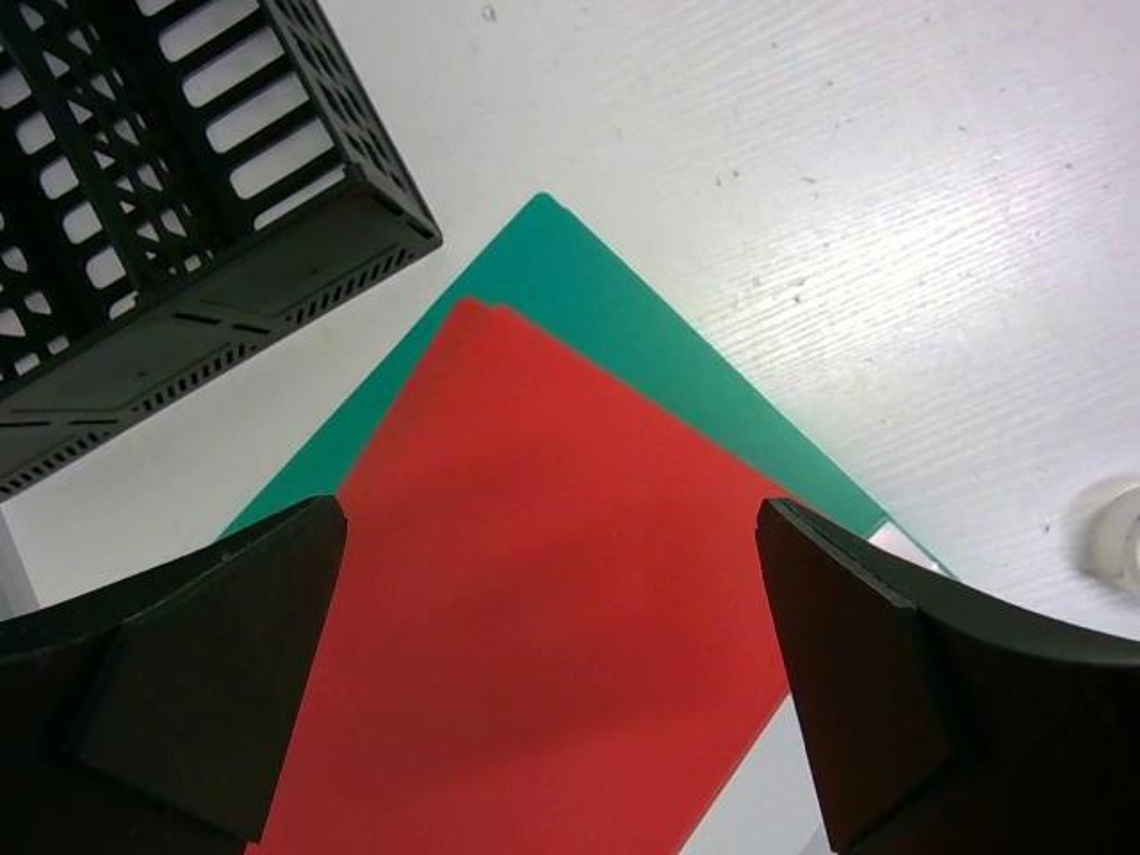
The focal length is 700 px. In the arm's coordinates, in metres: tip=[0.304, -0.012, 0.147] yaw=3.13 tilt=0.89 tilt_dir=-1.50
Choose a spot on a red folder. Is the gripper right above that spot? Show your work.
Red folder: pixel (547, 672)
Where the gripper would land: (596, 476)
Offset right in the image ≈ -0.020 m
Offset up in the image ≈ -0.080 m
Image right, in the arm's axes = (cos(yaw), sin(yaw)) = (cos(3.13), sin(3.13)) = (-1.000, 0.012)
Image up, in the arm's axes = (-sin(yaw), cos(yaw)) = (-0.012, -1.000)
Move = offset right × image right + offset up × image up = -0.020 × (-1.000, 0.012) + (-0.080) × (-0.012, -1.000) = (0.021, 0.080) m
Target = tip + move = (0.304, -0.012) + (0.021, 0.080) = (0.325, 0.068) m
Length of the move = √(0.021² + 0.080²) = 0.083 m
Lined up (within 0.02 m)? 0.083 ≥ 0.02, so no
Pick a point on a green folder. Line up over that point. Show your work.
Green folder: pixel (544, 268)
Where the gripper would land: (596, 476)
Offset right in the image ≈ -0.024 m
Offset up in the image ≈ 0.090 m
Image right, in the arm's axes = (cos(yaw), sin(yaw)) = (cos(3.13), sin(3.13)) = (-1.000, 0.012)
Image up, in the arm's axes = (-sin(yaw), cos(yaw)) = (-0.012, -1.000)
Move = offset right × image right + offset up × image up = -0.024 × (-1.000, 0.012) + 0.090 × (-0.012, -1.000) = (0.023, -0.090) m
Target = tip + move = (0.304, -0.012) + (0.023, -0.090) = (0.327, -0.102) m
Length of the move = √(0.023² + (-0.090)²) = 0.093 m
Lined up to begin with (within 0.02 m)? 0.093 ≥ 0.02, so no
